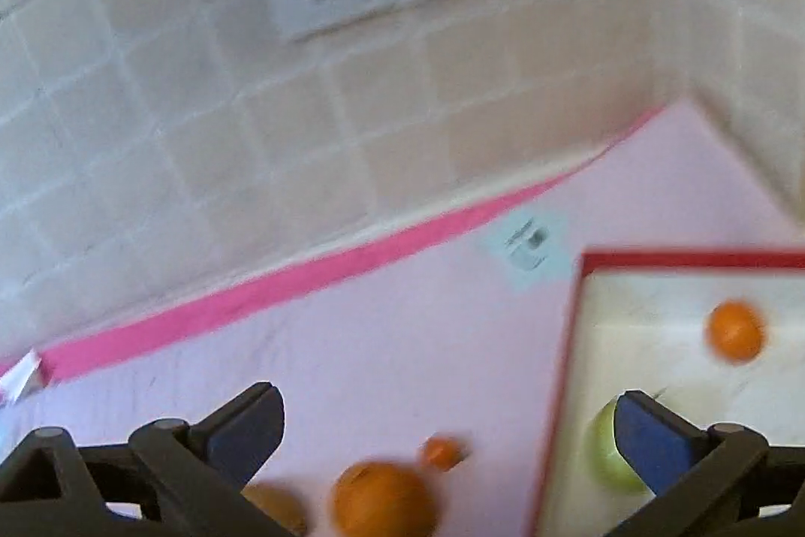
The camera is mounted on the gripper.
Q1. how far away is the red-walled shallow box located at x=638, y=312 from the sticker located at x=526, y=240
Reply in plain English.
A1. roughly 0.118 metres

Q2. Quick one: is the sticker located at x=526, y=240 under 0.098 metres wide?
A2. Yes

